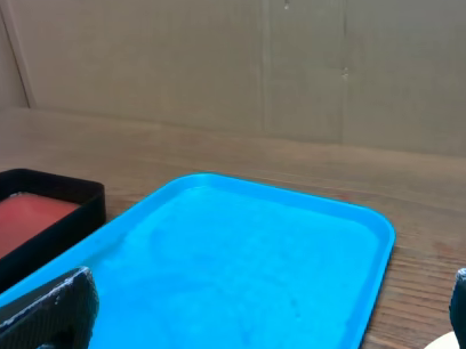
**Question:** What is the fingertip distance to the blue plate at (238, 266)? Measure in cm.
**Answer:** approximately 29.0 centimetres

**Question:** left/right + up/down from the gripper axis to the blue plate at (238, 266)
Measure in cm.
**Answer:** left by 3.5 centimetres / down by 18.7 centimetres

